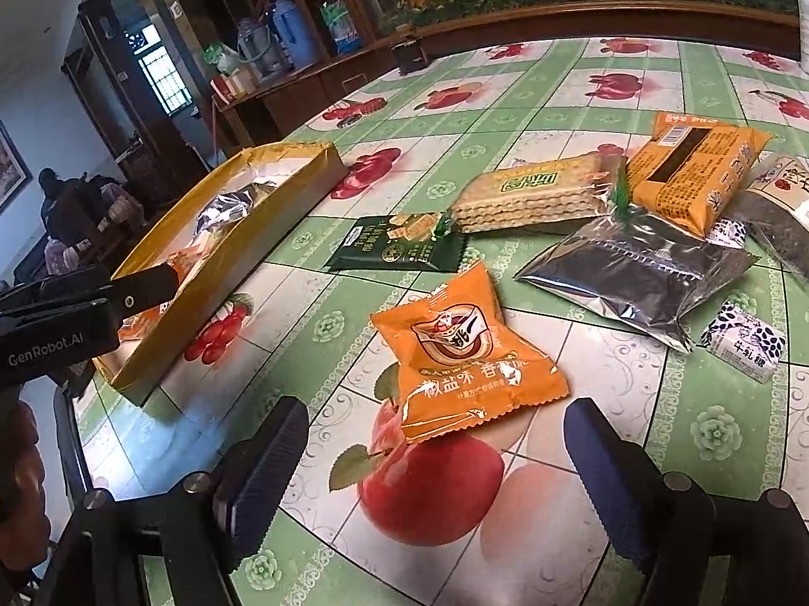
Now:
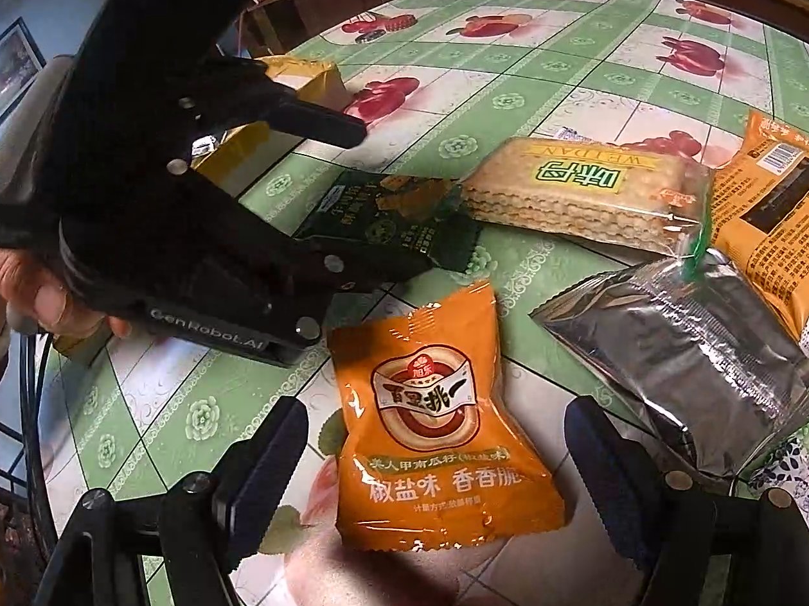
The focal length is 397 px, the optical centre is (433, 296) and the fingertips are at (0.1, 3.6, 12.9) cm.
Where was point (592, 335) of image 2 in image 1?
[556, 271]
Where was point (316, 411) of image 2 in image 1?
[368, 374]
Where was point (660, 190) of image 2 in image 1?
[584, 174]
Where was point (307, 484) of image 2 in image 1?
[369, 424]
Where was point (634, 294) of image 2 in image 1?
[580, 241]
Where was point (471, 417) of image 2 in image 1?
[486, 339]
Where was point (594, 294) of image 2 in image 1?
[554, 251]
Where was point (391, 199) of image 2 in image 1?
[398, 230]
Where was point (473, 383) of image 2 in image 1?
[482, 317]
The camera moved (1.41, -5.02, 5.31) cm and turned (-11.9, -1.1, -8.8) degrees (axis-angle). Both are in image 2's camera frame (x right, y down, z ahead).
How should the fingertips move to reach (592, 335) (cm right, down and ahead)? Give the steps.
Match in image 1: (556, 271)
Lens distortion: small
With the camera's turn undone = (556, 271) rotated by (11.9, 1.1, 8.8) degrees = (577, 207)
Disparity in y = 207 − 335 = -128 px
Pixels from centre = 207 − 296 = -89 px
Depth = (focal length × move down − pixels from centre × move ahead) / disparity = (397 × (-5.02) − (-89) × 5.31) / (-128) = (-1992.94 − (-472.59)) / (-128) = -1520.35 / (-128) = 11.9 cm
Right of the camera ≈ 5.0 cm
Down from the camera ≈ 1.2 cm
From the fingertips = (right, down, depth) − fingertips = (5.0, 1.2, 11.9) − (0.1, 3.6, 12.9) = (4.9, -2.4, -1.0) cm
Between the fingers? no
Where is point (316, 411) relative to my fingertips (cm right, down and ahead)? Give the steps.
Match in image 1: (368, 374)
Lens distortion: small
With the camera's turn undone = (368, 374) rotated by (11.9, 1.1, 8.8) degrees = (372, 281)
Disparity in y = 281 − 411 = -130 px
Pixels from centre = 281 − 296 = -15 px
Depth = (focal length × move down − pixels from centre × move ahead) / disparity = (397 × (-5.02) − (-15) × 5.31) / (-130) = (-1992.94 − (-79.65)) / (-130) = -1913.29 / (-130) = 14.7 cm
Right of the camera ≈ -4.6 cm
Down from the camera ≈ 4.5 cm
From the fingertips = (right, down, depth) − fingertips = (-4.6, 4.5, 14.7) − (0.1, 3.6, 12.9) = (-4.7, 0.9, 1.8) cm
Between the fingers? maybe
